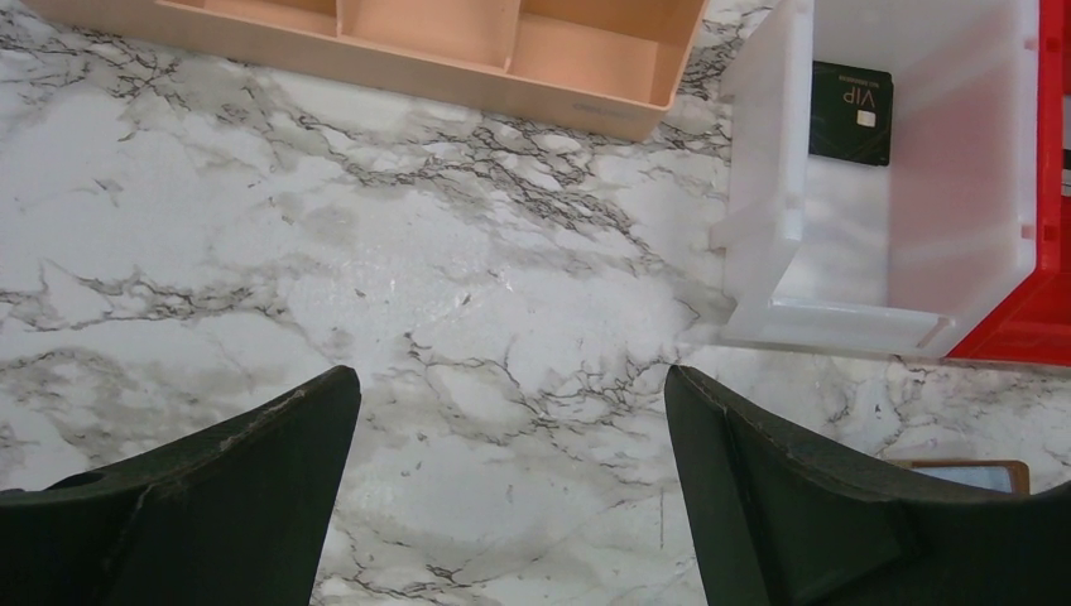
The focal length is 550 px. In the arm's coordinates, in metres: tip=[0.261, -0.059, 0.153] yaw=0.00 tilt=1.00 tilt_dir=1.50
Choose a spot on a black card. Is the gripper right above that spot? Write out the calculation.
Black card: at (850, 114)
Spot straight below the gripper: (497, 378)
Error right in the image ≈ 0.205 m
Error up in the image ≈ 0.151 m
Image right, in the arm's axes = (cos(yaw), sin(yaw)) = (cos(0.00), sin(0.00)) = (1.000, 0.000)
Image up, in the arm's axes = (-sin(yaw), cos(yaw)) = (0.000, 1.000)
Move = error right × image right + error up × image up = 0.205 × (1.000, 0.000) + 0.151 × (0.000, 1.000) = (0.205, 0.151) m
Goal = tip + move = (0.261, -0.059) + (0.205, 0.151) = (0.466, 0.092) m
Length of the move = √(0.205² + 0.151²) = 0.255 m
Lined up (within 0.02 m)? 0.255 ≥ 0.02, so no
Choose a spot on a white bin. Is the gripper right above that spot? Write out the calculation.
White bin: at (772, 190)
Spot straight below the gripper: (497, 378)
Error right in the image ≈ 0.117 m
Error up in the image ≈ 0.081 m
Image right, in the arm's axes = (cos(yaw), sin(yaw)) = (cos(0.00), sin(0.00)) = (1.000, 0.000)
Image up, in the arm's axes = (-sin(yaw), cos(yaw)) = (0.000, 1.000)
Move = error right × image right + error up × image up = 0.117 × (1.000, 0.000) + 0.081 × (0.000, 1.000) = (0.117, 0.081) m
Goal = tip + move = (0.261, -0.059) + (0.117, 0.081) = (0.378, 0.022) m
Length of the move = √(0.117² + 0.081²) = 0.142 m
Lined up (within 0.02 m)? 0.142 ≥ 0.02, so no
